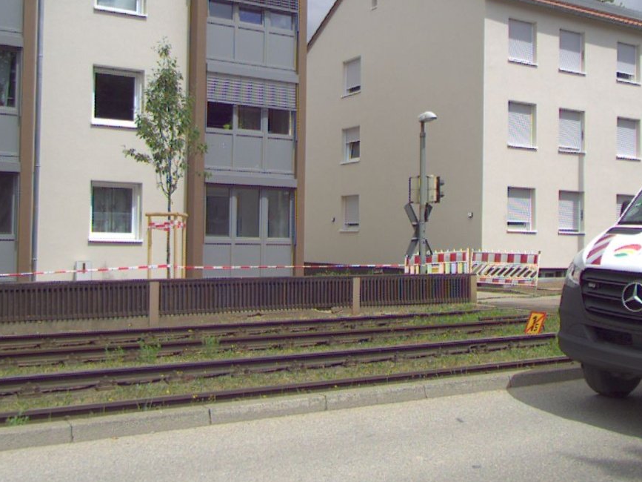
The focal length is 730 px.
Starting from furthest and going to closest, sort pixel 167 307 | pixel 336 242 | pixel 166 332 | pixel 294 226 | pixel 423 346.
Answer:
1. pixel 336 242
2. pixel 294 226
3. pixel 167 307
4. pixel 166 332
5. pixel 423 346

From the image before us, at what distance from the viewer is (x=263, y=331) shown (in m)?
10.1

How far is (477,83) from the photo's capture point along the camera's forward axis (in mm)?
23334

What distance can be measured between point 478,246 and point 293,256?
21.3 feet

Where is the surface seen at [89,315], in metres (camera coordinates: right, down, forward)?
(-3.62, 1.13, 11.19)

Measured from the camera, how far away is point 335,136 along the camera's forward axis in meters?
30.1

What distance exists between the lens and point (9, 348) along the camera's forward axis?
829 centimetres

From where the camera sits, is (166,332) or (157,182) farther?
(157,182)

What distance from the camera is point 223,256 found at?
18130mm

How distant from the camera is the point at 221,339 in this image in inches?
384

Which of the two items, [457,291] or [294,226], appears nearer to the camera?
[457,291]

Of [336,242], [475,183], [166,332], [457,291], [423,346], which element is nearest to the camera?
[423,346]

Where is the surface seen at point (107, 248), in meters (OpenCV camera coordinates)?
(-5.06, 0.16, 16.89)

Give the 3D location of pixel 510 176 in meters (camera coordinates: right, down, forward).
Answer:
(6.05, -2.00, 24.04)

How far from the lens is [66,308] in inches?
433

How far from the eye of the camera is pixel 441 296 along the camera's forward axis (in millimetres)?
15119

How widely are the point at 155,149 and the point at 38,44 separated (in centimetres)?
423

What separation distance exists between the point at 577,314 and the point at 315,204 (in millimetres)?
25626

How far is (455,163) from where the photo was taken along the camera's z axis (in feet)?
79.2

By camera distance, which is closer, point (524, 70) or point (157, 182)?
point (157, 182)

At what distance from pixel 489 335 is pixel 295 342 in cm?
268

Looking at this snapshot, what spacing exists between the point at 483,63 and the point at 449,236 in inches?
212

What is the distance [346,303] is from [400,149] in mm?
13576
